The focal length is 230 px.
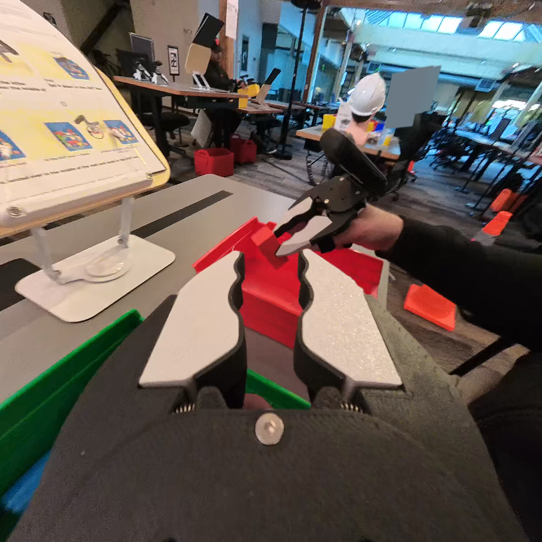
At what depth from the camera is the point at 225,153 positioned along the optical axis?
2961mm

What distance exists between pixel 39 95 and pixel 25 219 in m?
0.20

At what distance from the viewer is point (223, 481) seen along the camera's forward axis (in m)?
0.04

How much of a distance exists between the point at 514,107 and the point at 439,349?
689.3 centimetres

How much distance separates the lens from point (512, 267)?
31.3 cm

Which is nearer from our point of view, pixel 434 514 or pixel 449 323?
pixel 434 514

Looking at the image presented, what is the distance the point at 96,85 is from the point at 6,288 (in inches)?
14.96

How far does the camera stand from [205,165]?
2.72 m

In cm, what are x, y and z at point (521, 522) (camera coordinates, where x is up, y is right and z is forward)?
(-23.5, 23.4, 21.2)

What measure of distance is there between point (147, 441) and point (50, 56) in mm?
571

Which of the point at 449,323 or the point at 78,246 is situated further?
the point at 449,323

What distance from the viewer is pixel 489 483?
45mm

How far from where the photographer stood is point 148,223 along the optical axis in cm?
60.6

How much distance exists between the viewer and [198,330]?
0.251 ft

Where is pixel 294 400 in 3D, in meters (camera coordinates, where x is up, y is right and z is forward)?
(-0.126, 0.022, 0.221)

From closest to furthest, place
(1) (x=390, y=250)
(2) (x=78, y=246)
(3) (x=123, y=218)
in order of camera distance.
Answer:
(1) (x=390, y=250) < (3) (x=123, y=218) < (2) (x=78, y=246)

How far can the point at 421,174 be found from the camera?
189.12 inches
